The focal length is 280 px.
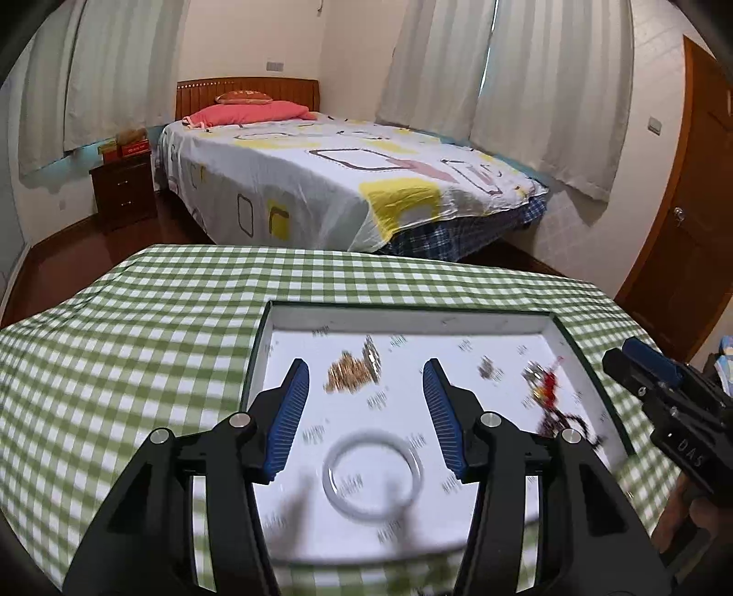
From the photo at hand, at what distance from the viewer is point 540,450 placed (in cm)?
6.3

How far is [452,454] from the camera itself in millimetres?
72

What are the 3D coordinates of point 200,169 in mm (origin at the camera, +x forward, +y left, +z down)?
(865, 633, -483)

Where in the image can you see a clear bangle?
[372,475]

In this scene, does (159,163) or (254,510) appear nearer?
(254,510)

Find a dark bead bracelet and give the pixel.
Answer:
(568, 424)

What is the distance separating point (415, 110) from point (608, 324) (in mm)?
1810

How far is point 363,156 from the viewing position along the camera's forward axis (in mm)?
662

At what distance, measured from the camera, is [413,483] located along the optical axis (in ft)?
0.536

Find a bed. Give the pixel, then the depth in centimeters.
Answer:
[348,170], 51.8 centimeters

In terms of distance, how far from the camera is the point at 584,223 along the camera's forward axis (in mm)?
1235

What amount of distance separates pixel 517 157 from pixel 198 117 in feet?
6.659

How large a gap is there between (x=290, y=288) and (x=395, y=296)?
0.133 m

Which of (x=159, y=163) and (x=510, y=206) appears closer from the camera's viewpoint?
(x=510, y=206)

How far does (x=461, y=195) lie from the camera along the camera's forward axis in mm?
636

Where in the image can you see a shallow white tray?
(412, 319)

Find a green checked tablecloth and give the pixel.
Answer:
[115,349]

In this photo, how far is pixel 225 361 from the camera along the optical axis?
0.226 meters

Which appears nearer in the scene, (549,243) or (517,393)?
(517,393)

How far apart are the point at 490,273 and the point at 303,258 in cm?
31.1

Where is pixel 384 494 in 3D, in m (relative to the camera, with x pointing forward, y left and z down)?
(0.156, -0.012, 0.134)

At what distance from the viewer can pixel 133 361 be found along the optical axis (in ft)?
0.645
